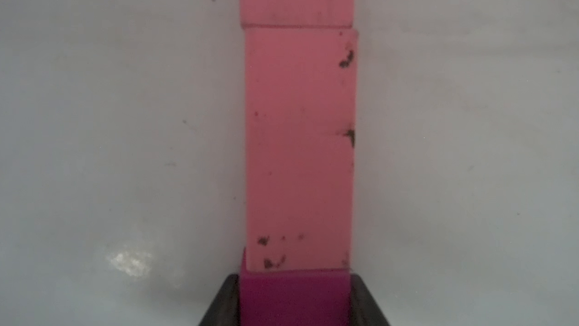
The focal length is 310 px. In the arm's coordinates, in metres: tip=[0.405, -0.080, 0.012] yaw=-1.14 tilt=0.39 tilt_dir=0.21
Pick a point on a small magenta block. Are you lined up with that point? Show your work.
Small magenta block: pixel (293, 320)
Going straight down, the gripper lands at: (294, 293)
Gap right in the image ≈ -0.001 m
Gap up in the image ≈ 0.002 m
Image right, in the arm's axes = (cos(yaw), sin(yaw)) = (cos(-1.14), sin(-1.14)) = (0.418, -0.909)
Image up, in the arm's axes = (-sin(yaw), cos(yaw)) = (0.909, 0.418)
Move = gap right · image right + gap up · image up = -0.001 · (0.418, -0.909) + 0.002 · (0.909, 0.418) = (0.001, 0.002) m
New position = tip + move = (0.405, -0.080) + (0.001, 0.002) = (0.406, -0.078) m
Distance to move = √(0.001² + 0.002²) = 0.002 m
Lined up (within 0.02 m)? 0.002 < 0.02, so yes
